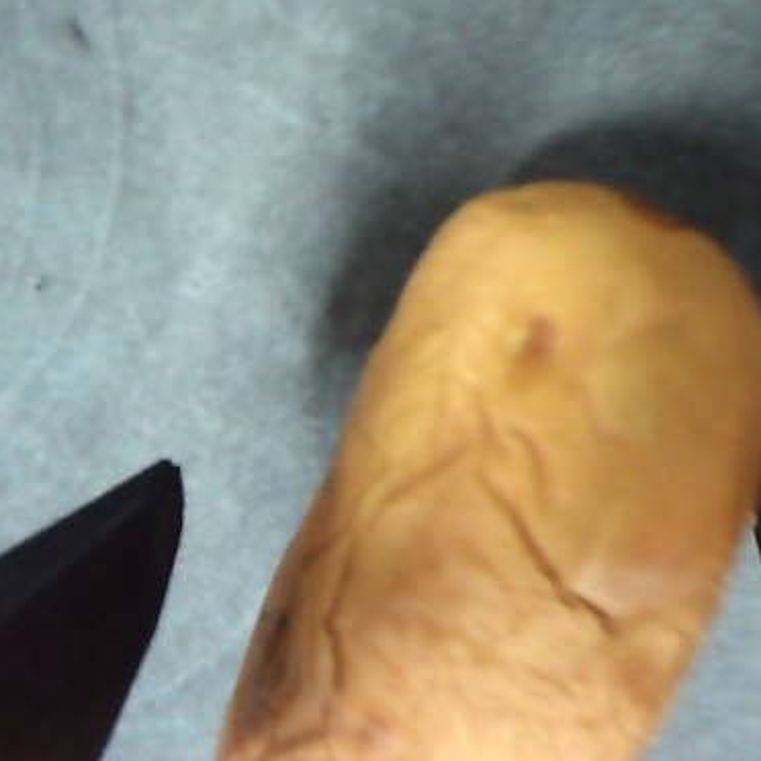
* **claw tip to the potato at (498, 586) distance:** 3 centimeters
